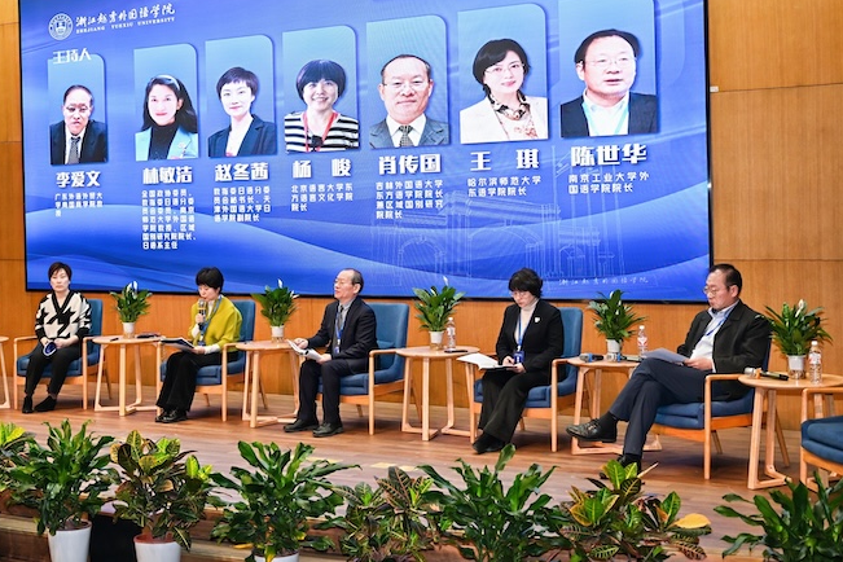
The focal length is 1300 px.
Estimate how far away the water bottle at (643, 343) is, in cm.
832.4
